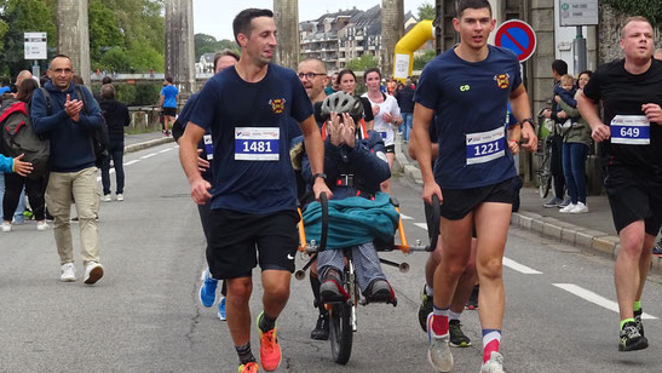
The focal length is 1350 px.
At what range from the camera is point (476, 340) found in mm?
8305

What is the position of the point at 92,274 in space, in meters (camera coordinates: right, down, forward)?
(-1.97, 0.73, 11.26)

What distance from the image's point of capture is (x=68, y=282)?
11.6 m

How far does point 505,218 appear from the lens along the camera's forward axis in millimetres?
7012

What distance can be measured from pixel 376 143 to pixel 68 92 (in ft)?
14.7

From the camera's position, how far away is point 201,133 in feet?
22.2

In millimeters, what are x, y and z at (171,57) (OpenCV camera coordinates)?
(-7743, -6250, 65813)

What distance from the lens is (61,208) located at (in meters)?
11.5

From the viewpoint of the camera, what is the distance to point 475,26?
703 centimetres

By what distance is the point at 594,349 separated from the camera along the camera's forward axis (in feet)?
26.0

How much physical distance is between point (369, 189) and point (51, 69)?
474 centimetres

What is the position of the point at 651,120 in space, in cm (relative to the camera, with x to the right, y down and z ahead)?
(187, -38, 784)

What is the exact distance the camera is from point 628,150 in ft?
26.2

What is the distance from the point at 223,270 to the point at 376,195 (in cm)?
127

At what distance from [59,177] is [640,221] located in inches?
215

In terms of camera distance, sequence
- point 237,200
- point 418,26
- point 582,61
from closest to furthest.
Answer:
point 237,200 < point 582,61 < point 418,26

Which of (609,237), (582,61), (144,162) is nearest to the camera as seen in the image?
(609,237)

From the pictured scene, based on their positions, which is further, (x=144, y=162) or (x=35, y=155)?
(x=144, y=162)

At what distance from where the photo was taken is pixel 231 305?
7017 mm

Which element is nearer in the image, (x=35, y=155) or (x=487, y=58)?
(x=487, y=58)

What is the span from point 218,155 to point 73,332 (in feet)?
8.20

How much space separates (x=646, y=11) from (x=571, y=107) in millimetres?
2318

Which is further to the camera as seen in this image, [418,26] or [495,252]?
[418,26]
